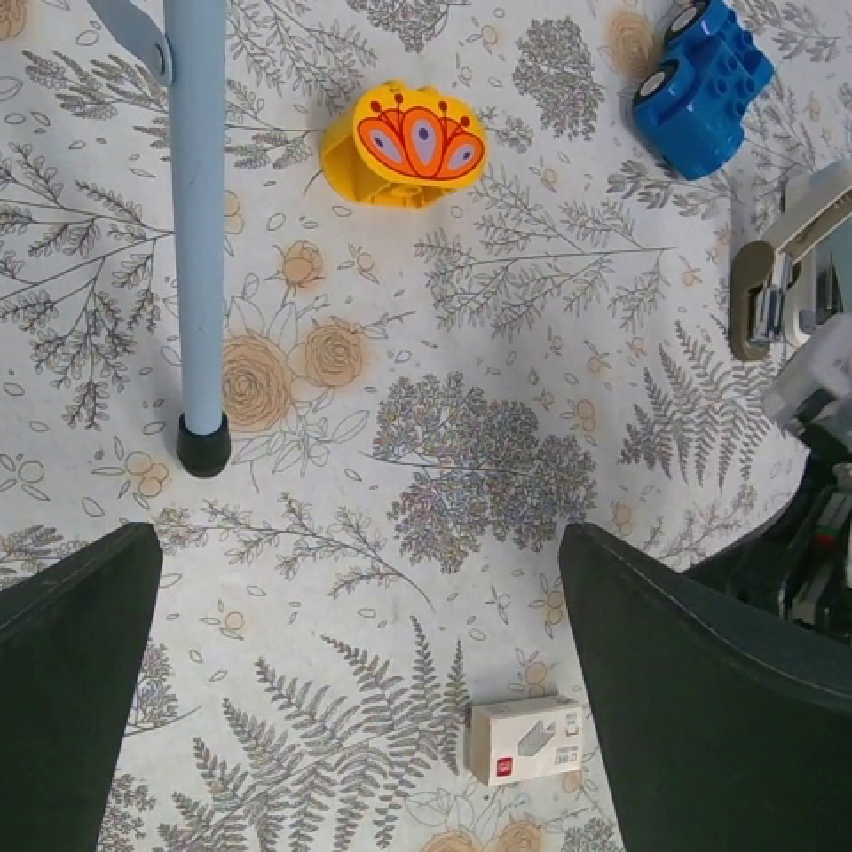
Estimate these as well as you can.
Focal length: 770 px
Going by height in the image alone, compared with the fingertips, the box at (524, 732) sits lower.
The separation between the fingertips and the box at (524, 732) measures 23.9cm.
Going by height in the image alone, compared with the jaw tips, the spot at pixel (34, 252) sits higher.
